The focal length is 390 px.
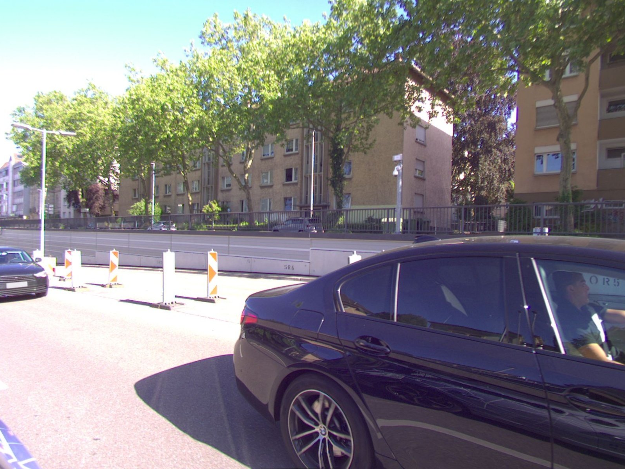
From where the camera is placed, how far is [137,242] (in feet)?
92.5

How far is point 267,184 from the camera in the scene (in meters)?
39.6

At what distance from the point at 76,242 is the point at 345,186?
25.9m

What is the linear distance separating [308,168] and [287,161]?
3.10m

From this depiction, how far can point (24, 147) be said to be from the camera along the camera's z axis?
45.9 meters

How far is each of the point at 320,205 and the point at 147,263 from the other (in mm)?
15289

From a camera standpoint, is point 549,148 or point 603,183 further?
point 549,148

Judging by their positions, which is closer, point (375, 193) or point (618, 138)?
point (618, 138)

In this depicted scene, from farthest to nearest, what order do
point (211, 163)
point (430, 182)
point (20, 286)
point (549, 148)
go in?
point (211, 163) → point (430, 182) → point (549, 148) → point (20, 286)

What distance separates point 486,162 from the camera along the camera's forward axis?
40391 millimetres

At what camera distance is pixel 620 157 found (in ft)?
75.1

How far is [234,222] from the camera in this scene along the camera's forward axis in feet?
131

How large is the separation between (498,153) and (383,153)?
54.5 feet

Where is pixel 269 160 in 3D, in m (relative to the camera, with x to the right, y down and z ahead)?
(-4.32, -7.30, 39.34)

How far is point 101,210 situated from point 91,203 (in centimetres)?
260

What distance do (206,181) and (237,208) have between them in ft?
21.8

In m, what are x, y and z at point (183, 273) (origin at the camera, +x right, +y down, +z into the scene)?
(-7.63, 2.24, 22.93)

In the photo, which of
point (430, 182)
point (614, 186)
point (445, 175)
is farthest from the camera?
point (445, 175)

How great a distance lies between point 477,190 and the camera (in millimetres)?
40023

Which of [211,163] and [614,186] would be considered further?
[211,163]

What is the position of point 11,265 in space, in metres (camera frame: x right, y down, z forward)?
(-8.64, 0.86, 11.03)

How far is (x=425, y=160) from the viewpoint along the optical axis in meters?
33.0

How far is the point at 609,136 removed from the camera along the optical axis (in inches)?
860
